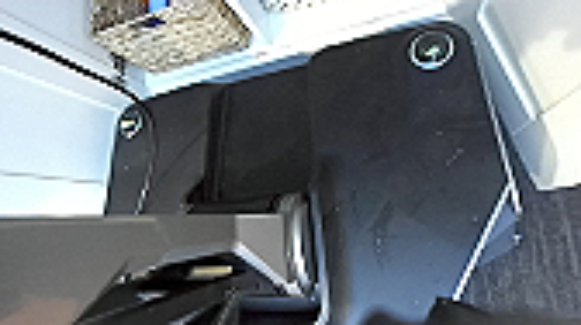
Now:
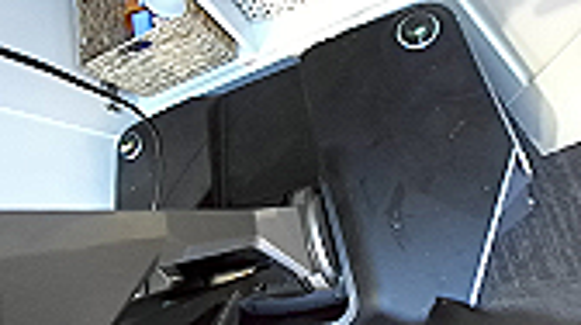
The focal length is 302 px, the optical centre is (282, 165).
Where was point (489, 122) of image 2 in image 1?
[487, 154]
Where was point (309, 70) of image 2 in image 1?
[317, 73]
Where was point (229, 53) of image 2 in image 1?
[242, 42]
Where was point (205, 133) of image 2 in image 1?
[206, 121]
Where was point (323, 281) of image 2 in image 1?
[298, 291]
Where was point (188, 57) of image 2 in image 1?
[199, 40]
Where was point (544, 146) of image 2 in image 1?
[541, 182]
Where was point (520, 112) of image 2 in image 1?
[523, 144]
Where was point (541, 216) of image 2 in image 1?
[527, 249]
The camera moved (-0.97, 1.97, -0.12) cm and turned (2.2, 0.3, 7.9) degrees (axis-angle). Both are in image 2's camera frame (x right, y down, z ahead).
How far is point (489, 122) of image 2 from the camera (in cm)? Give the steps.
Same point in image 1: (487, 154)
Lens distortion: small
With the camera's turn undone = (487, 154) rotated by (-2.2, -0.3, -7.9) degrees = (482, 138)
Parallax in y = 138 − 122 = 16 px
Pixels from centre = 138 − 165 = -27 px
Depth = (focal length × move down − pixels from centre × move ahead) ÷ parallax = (302 × 1.97 − (-27) × (-0.12)) ÷ 16 = (594.94 − 3.24) ÷ 16 = 591.7 ÷ 16 = 37.0 cm
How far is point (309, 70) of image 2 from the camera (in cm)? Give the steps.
Same point in image 1: (317, 73)
Lens distortion: small
With the camera's turn undone = (317, 73) rotated by (-2.2, -0.3, -7.9) degrees = (303, 82)
Parallax in y = 82 − 70 = 12 px
Pixels from centre = 82 − 165 = -83 px
Depth = (focal length × move down − pixels from centre × move ahead) ÷ parallax = (302 × 1.97 − (-83) × (-0.12)) ÷ 12 = (594.94 − 9.96) ÷ 12 = 584.98 ÷ 12 = 48.7 cm
